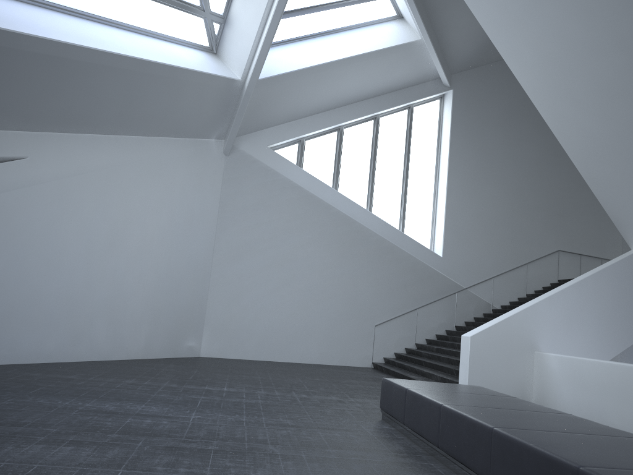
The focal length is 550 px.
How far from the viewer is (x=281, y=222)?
15.9 metres

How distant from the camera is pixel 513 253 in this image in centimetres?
1937

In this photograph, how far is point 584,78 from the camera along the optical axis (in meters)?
9.83

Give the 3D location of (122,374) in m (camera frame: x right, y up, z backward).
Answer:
(-3.43, -2.42, -9.68)

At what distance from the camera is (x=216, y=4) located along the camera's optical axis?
12631mm

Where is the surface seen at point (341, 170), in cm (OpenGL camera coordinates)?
(80, 215, -1758)

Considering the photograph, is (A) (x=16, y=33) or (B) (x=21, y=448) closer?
(B) (x=21, y=448)

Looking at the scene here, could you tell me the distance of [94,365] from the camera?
1051cm

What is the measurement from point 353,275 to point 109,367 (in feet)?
26.7

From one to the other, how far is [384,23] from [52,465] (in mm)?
15165

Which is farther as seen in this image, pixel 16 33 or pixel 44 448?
pixel 16 33

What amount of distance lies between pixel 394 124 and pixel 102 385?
1329 cm

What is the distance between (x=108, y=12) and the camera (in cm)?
1065

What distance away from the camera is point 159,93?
11.8 metres

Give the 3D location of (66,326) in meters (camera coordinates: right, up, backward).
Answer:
(-4.85, -1.72, -10.63)

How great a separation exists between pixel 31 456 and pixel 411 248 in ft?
47.1

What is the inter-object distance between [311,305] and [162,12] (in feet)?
28.4

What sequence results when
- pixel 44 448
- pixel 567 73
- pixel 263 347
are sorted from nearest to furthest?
pixel 44 448 < pixel 567 73 < pixel 263 347

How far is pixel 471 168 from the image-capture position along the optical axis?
1896 centimetres

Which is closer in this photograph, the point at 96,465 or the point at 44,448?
the point at 96,465

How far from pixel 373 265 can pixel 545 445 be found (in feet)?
42.8

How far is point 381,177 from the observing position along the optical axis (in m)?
18.2

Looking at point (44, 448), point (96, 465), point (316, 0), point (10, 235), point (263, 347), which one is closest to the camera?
point (96, 465)
